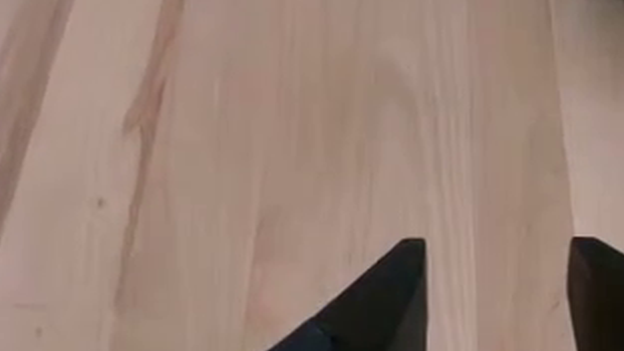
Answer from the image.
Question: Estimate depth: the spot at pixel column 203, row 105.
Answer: 292 mm

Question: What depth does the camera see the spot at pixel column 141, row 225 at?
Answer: 269 mm

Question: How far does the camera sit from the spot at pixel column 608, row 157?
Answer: 290 mm

